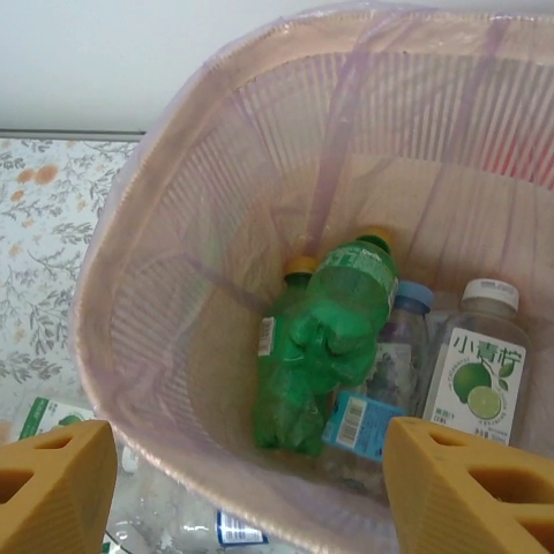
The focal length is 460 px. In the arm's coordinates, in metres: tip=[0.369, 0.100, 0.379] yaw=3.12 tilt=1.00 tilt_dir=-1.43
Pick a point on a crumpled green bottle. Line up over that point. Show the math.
Crumpled green bottle: pixel (332, 335)
Where the gripper would land: (351, 511)
Error right in the picture ≈ 0.009 m, ignoring height (the point only appears left of the landing spot because of the viewpoint)
Error up in the picture ≈ 0.101 m
Picture right, in the arm's axes = (cos(yaw), sin(yaw)) = (cos(3.12), sin(3.12)) = (-1.000, 0.022)
Picture up, in the arm's axes = (-sin(yaw), cos(yaw)) = (-0.022, -1.000)
Move = error right × picture right + error up × picture up = 0.009 × (-1.000, 0.022) + 0.101 × (-0.022, -1.000) = (-0.011, -0.101) m
Goal = tip + move = (0.369, 0.100) + (-0.011, -0.101) = (0.358, -0.001) m
Length of the move = √((-0.011)² + (-0.101)²) = 0.102 m
Already lined up (within 0.02 m)? 0.102 ≥ 0.02, so no
